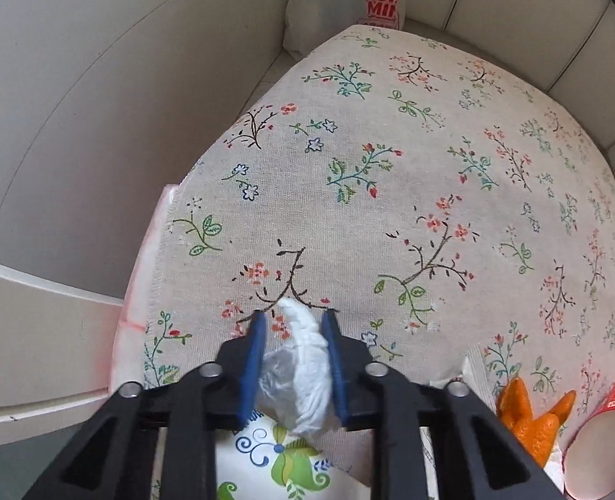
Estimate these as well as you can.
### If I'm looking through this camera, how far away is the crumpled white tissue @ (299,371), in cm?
9 centimeters

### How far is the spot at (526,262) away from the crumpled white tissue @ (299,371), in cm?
16 centimeters

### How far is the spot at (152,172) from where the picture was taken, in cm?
28 centimeters

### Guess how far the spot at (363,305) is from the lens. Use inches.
5 inches

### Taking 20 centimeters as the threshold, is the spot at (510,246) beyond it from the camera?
no

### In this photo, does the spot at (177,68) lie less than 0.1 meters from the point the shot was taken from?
no

